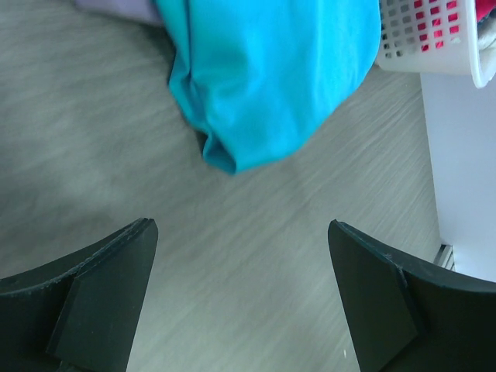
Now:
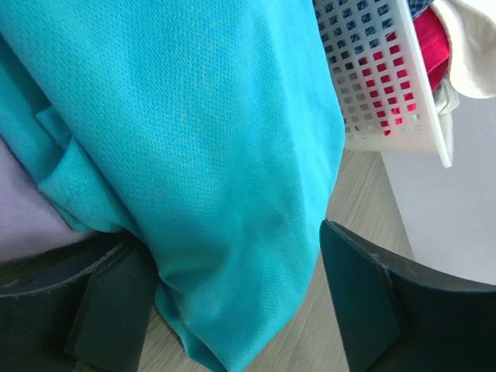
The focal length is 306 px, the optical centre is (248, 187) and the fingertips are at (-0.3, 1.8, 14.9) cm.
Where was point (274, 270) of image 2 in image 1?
[282, 108]
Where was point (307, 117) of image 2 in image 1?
[342, 3]
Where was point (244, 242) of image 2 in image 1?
[262, 77]
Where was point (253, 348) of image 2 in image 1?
[257, 155]
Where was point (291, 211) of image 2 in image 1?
[303, 64]
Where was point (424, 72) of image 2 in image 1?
out of view
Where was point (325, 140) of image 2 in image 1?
[360, 36]
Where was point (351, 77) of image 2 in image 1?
out of view
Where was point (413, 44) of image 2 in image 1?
out of view
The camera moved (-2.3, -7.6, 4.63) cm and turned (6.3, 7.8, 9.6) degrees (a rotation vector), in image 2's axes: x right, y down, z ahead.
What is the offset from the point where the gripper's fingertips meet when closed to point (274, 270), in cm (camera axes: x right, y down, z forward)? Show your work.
In image 1: (282, 108)
Lens distortion: small
Corrected for the turn = (282, 108) rotated by (-6.3, -7.8, -9.6) degrees = (230, 142)
Parallax in y = 142 - 270 = -128 px
Pixels from centre = 142 - 187 = -45 px
Depth = (focal length * move down - pixels from centre * move ahead) / parallax = (306 * (-7.6) - (-45) * 4.63) / (-128) = (-2325.6 - (-208.35)) / (-128) = -2117.25 / (-128) = 16.5 cm
Right of the camera = (x - centre x) * depth / focal length = (274 - 248) * 16.5 / 306 = 1.4 cm
Down from the camera = (y - centre y) * depth / focal length = (270 - 187) * 16.5 / 306 = 4.5 cm
Offset = (right, down, depth) - fingertips = (1.4, 4.5, 16.5) - (-0.3, 1.8, 14.9) = (1.7, 2.7, 1.6) cm
Between the fingers? no
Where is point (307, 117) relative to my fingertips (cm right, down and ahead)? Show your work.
In image 1: (342, 3)
Lens distortion: small
Corrected for the turn = (342, 3) rotated by (-6.3, -7.8, -9.6) degrees = (268, 41)
Parallax in y = 41 - 117 = -76 px
Pixels from centre = 41 - 187 = -146 px
Depth = (focal length * move down - pixels from centre * move ahead) / parallax = (306 * (-7.6) - (-146) * 4.63) / (-76) = (-2325.6 - (-675.98)) / (-76) = -1649.62 / (-76) = 21.7 cm
Right of the camera = (x - centre x) * depth / focal length = (307 - 248) * 21.7 / 306 = 4.2 cm
Down from the camera = (y - centre y) * depth / focal length = (117 - 187) * 21.7 / 306 = -5.0 cm
Offset = (right, down, depth) - fingertips = (4.2, -5.0, 21.7) - (-0.3, 1.8, 14.9) = (4.5, -6.8, 6.8) cm
Between the fingers? no
